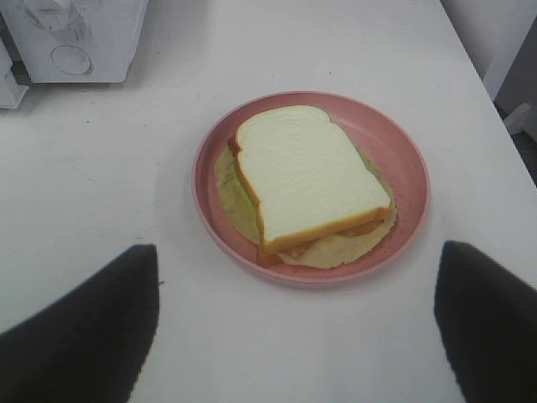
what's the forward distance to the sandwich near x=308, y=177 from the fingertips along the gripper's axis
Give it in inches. 10.1 inches
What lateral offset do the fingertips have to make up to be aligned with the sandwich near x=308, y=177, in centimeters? right: 1.4 centimeters
